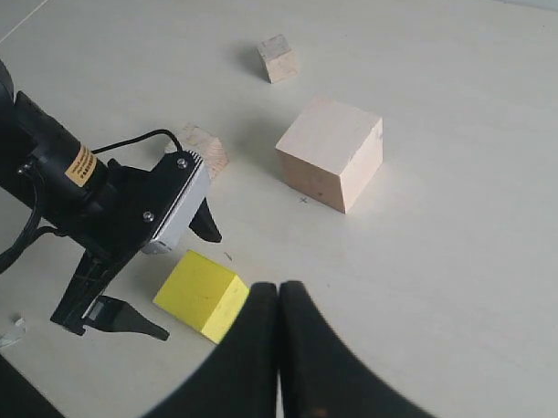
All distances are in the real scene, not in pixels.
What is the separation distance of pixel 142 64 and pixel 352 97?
0.34 meters

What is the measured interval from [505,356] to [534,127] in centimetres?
25.7

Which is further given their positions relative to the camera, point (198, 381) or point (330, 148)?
point (330, 148)

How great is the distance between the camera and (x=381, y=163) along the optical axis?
20.47 inches

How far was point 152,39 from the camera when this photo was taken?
28.34 inches

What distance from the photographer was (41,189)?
28.5 cm

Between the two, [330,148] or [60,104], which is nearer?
[330,148]

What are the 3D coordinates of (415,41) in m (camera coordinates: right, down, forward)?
(0.184, -0.226, 0.604)

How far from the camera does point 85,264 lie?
32.0cm

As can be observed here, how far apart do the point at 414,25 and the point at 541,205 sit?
0.31 metres

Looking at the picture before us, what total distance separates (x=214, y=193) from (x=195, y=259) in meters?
0.13

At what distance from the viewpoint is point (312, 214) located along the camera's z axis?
0.51 meters

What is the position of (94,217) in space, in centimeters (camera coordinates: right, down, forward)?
(-12.7, 0.6, 31.0)

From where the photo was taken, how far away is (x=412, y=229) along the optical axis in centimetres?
47.4

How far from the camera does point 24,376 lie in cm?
48.2

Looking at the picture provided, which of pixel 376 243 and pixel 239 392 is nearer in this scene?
pixel 239 392

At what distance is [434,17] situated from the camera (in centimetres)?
61.9

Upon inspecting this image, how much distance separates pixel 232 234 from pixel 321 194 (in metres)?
0.11

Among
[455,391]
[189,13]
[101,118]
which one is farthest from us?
[189,13]

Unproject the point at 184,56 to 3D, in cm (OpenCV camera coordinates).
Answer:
(-14.6, -23.5, 68.4)

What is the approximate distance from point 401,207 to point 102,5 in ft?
2.15

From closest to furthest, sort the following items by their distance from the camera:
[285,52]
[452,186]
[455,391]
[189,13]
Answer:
[455,391]
[452,186]
[285,52]
[189,13]

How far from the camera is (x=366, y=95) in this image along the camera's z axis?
575 mm
